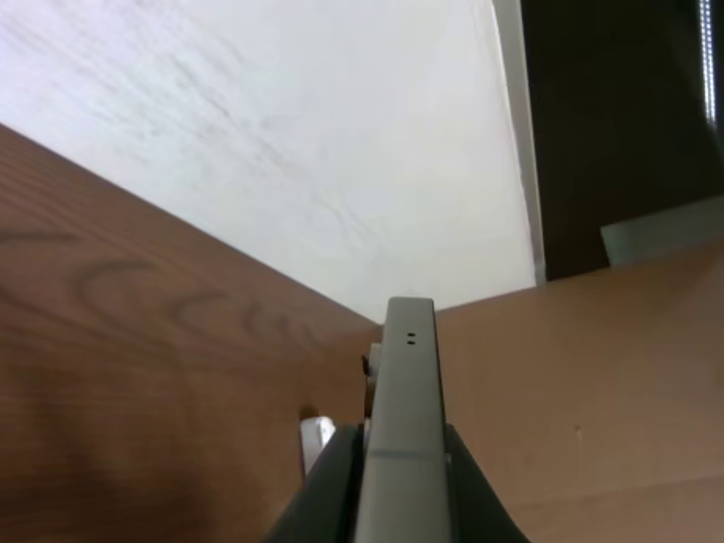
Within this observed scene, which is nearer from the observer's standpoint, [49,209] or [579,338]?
[49,209]

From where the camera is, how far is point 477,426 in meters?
1.01

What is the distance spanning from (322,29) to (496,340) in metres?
0.82

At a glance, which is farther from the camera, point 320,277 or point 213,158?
point 320,277

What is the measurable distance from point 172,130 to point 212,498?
0.34 metres

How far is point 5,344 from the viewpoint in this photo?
0.35m

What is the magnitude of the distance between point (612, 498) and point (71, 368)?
888 millimetres

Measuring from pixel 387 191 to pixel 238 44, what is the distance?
0.841 ft

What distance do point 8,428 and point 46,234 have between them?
14.2 centimetres

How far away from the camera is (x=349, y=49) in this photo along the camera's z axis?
365 mm

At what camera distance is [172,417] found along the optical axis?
47.4 centimetres

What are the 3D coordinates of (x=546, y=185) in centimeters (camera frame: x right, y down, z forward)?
(31.8, -14.8, 85.9)

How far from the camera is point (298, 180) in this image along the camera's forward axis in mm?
522

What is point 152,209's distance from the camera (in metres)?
0.52

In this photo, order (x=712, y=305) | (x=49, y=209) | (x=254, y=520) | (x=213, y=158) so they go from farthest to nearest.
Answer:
(x=712, y=305) > (x=254, y=520) > (x=213, y=158) > (x=49, y=209)

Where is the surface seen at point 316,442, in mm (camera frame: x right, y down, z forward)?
(-59, 226, 681)

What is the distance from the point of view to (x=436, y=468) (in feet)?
0.24

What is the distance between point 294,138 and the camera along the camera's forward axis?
455 mm

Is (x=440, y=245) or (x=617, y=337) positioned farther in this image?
(x=617, y=337)

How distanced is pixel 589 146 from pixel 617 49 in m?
0.19

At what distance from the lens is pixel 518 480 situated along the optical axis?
3.115 ft

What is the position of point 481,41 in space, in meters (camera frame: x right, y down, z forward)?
(0.090, -0.171, 0.374)

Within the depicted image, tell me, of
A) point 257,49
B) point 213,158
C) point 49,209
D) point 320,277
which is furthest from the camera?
point 320,277
